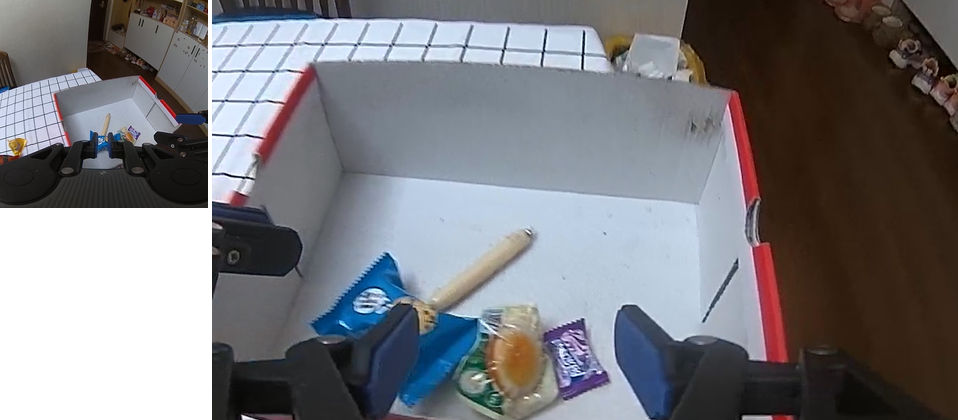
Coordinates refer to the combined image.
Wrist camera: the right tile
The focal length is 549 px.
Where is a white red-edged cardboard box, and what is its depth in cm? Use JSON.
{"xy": [502, 129], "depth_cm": 35.0}
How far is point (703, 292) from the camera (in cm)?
31.9
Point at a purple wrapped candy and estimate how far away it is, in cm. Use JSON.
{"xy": [575, 359], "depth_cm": 29.3}
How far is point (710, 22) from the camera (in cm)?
186.3
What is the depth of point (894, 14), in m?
1.80
